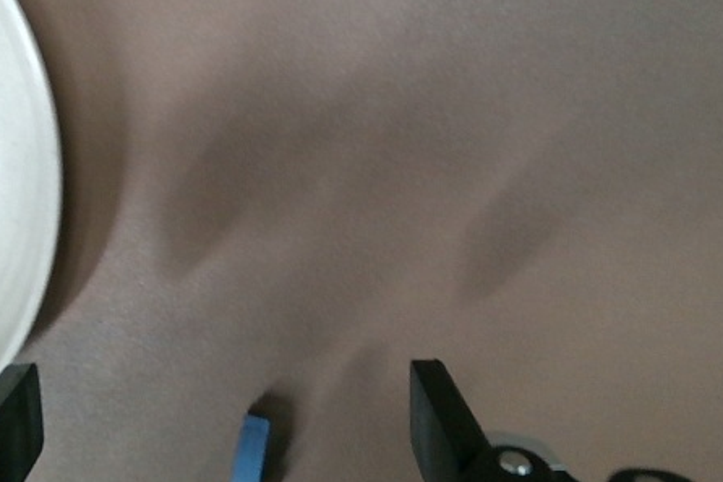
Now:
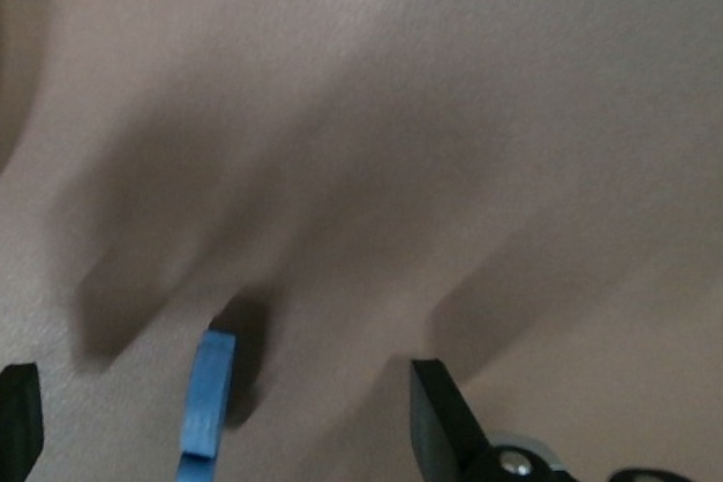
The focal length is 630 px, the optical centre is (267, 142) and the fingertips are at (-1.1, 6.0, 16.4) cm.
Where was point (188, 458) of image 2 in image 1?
out of view
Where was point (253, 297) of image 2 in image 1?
[284, 389]
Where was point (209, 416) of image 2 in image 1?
out of view
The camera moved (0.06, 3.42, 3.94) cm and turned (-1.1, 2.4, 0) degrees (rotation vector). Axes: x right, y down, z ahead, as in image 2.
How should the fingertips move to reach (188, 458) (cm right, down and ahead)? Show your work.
Same point in image 1: out of view, so can't triangulate
Depth by eye: about 14.6 cm
Right of the camera = (x - centre x) * depth / focal length = (188 - 267) * 14.6 / 630 = -1.8 cm
Down from the camera = (y - centre y) * depth / focal length = (458 - 142) * 14.6 / 630 = 7.3 cm
From the fingertips = (right, down, depth) - fingertips = (-1.8, 7.3, 14.6) - (-1.1, 6.0, 16.4) = (-0.7, 1.3, -1.8) cm
Between the fingers? maybe
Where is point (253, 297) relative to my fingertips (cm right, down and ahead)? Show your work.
Same point in image 1: (284, 389)
Lens distortion: small
Without the rotation = (284, 389) rotated by (1.1, -2.4, 0) degrees = (258, 375)
Parallax in y = 375 - 297 = 78 px
Pixels from centre = 375 - 142 = 233 px
Depth = (focal length * move down - pixels from centre * move ahead) / parallax = (630 * 3.42 - 233 * 3.94) / 78 = (2154.6 - 918.02) / 78 = 1236.58 / 78 = 15.9 cm
Right of the camera = (x - centre x) * depth / focal length = (253 - 267) * 15.9 / 630 = -0.4 cm
Down from the camera = (y - centre y) * depth / focal length = (297 - 142) * 15.9 / 630 = 3.9 cm
From the fingertips = (right, down, depth) - fingertips = (-0.4, 3.9, 15.9) - (-1.1, 6.0, 16.4) = (0.7, -2.1, -0.5) cm
Between the fingers? no
